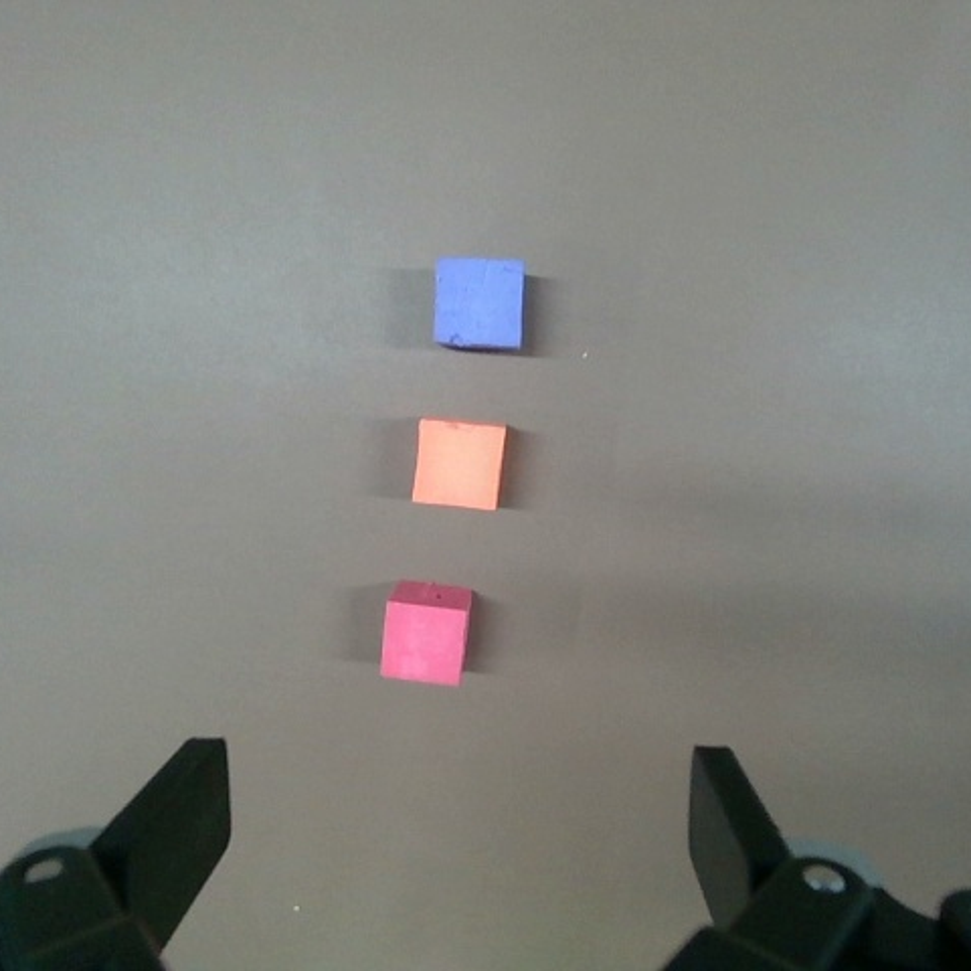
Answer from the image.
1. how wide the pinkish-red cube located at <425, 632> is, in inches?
2.4 in.
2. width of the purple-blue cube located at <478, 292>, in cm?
5.9 cm.
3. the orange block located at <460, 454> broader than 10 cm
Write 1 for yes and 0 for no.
0
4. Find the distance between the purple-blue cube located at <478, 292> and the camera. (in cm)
54.1 cm.
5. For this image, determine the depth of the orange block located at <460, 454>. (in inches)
22.1 in.
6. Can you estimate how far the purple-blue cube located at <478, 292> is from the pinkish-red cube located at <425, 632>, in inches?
9.8 in.
